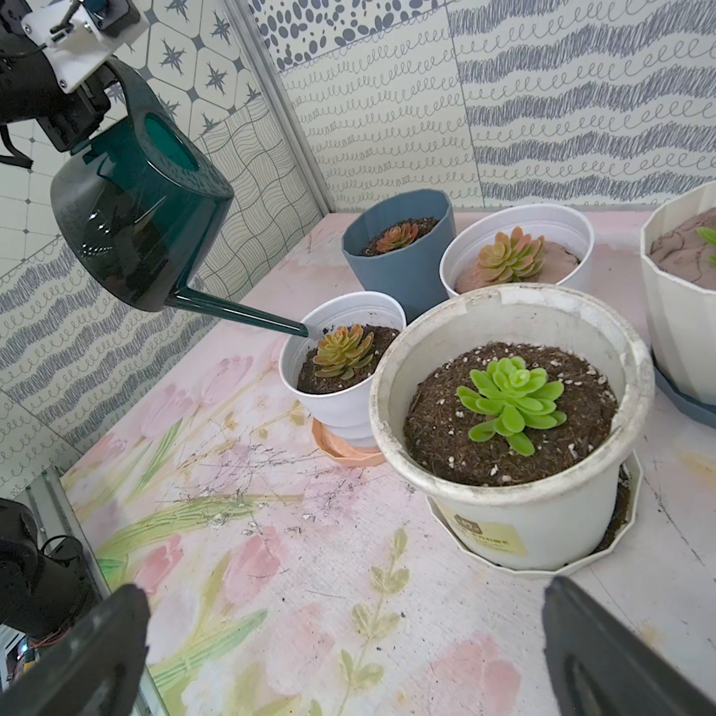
> Up or down in the image to point at the dark green watering can?
[a] down
[b] up
b
> distance from fingertips to the orange-green succulent at (346, 347)?
[a] 309 millimetres
[b] 185 millimetres
a
> Measure the sideways offset of the small white pot at (371, 308) from the jaws.
[a] 31 millimetres right
[b] 31 millimetres left
a
> I need to line up with the dark green watering can. How far sideways?
[a] 186 millimetres left
[b] 186 millimetres right
a
> Say whether the large white pot at (540, 522) is less than 99 millimetres from the pincer tips.
[a] Yes
[b] No
b
